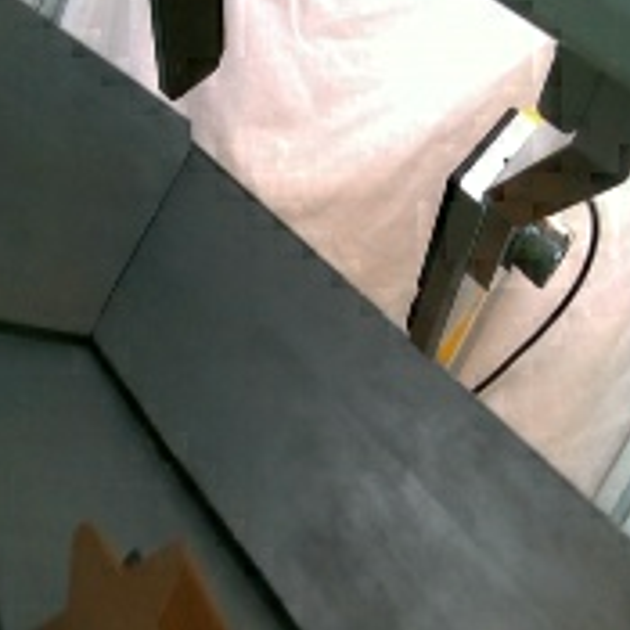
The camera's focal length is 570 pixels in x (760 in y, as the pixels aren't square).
What's the range from the camera to the spot at (x=55, y=520) in inches? Leave out the unit.
Answer:
11.8
Who is nearer to the camera, the spot at (x=307, y=505) or the spot at (x=628, y=466)?
Answer:
spot at (x=307, y=505)
What's the z-distance of the spot at (x=217, y=469) from the camera in inches? Leave out the unit.
Answer:
16.1
